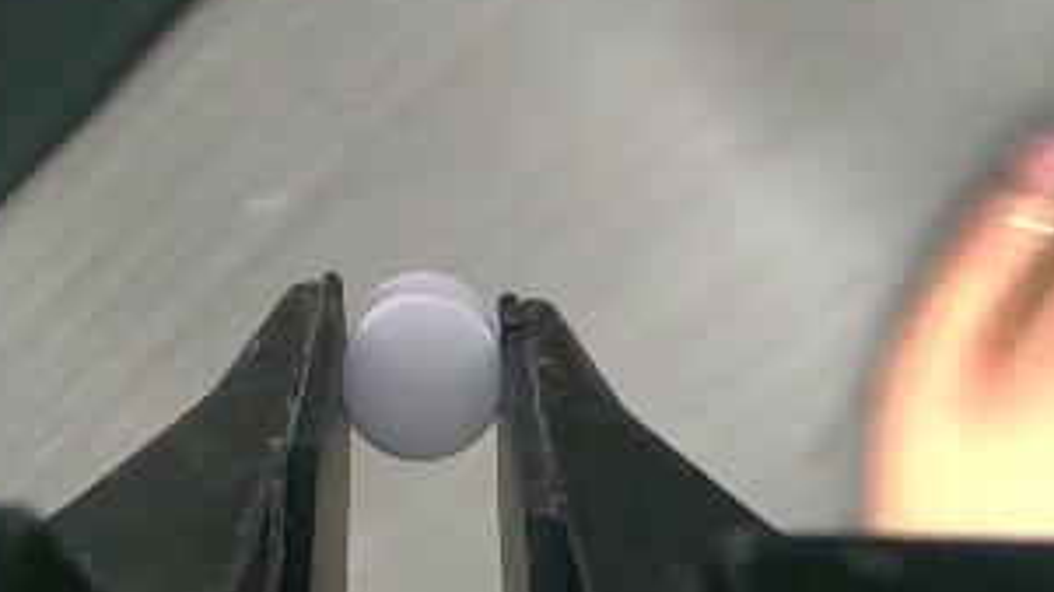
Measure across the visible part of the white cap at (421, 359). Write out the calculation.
True span ≈ 1.7 cm
Opposite edges: (421, 274), (421, 460)
Apparent span = 460 - 274 = 186 px
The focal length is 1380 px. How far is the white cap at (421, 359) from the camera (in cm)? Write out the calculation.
Depth = focal length · true span / apparent span = 1380 · 1.7 / 186 = 12.6 cm
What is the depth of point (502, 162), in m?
0.360
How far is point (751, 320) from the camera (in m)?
0.347
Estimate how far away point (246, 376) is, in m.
0.114
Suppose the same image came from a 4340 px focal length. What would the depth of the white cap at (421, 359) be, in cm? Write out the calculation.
Depth = focal length · true span / apparent span = 4340 · 1.7 / 186 = 39.7 cm
